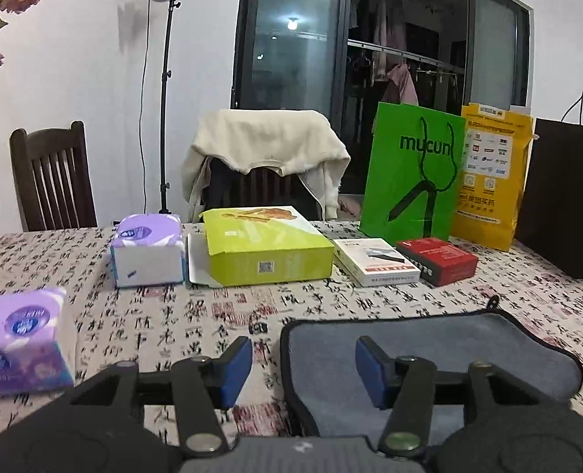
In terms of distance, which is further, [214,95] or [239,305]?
[214,95]

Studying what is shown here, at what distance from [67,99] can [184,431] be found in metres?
1.214

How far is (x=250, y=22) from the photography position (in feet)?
5.725

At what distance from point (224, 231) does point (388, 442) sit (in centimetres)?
45.8

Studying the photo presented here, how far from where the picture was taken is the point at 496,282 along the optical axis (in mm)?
507

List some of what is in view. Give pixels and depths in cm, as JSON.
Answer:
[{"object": "calligraphy-print worktop", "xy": [170, 321], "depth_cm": 36.3}]

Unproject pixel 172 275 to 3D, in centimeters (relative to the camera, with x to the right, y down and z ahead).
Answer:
(-16.0, 5.1, 43.6)

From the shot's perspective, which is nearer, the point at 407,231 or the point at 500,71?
the point at 407,231

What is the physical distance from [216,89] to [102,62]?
2.371 feet

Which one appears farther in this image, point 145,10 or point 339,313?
point 145,10

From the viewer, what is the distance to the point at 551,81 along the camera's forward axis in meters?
2.128

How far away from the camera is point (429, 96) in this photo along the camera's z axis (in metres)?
2.930

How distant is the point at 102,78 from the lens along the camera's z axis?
1.171 metres

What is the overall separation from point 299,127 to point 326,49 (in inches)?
36.98

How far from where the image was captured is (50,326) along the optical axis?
228 millimetres

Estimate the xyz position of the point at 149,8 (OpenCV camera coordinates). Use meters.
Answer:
(-0.727, -1.175, 1.336)

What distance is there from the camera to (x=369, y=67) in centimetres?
289.6

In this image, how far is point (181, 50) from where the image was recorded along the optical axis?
1578mm
